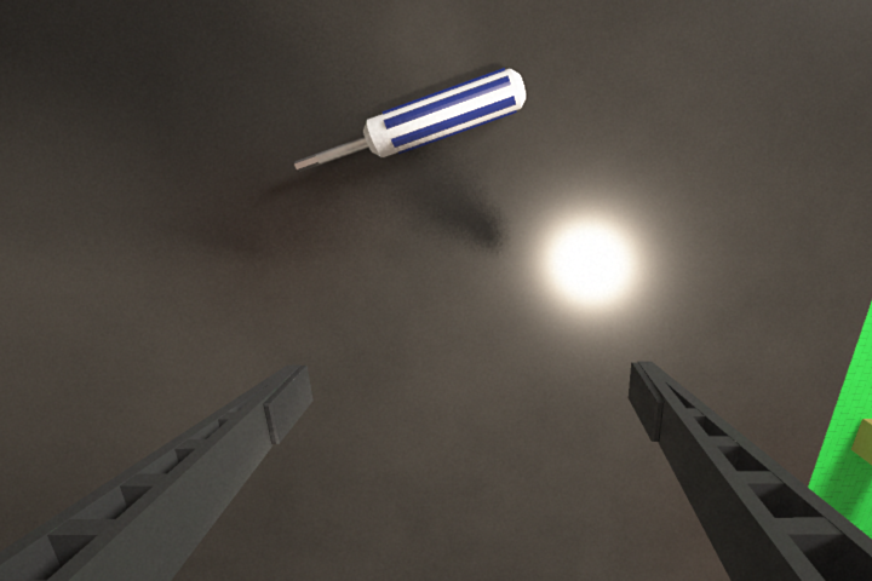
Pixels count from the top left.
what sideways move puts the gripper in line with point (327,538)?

3.6 inches left.

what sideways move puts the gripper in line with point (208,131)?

4.6 inches left.

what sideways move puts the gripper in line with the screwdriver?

0.7 inches left.

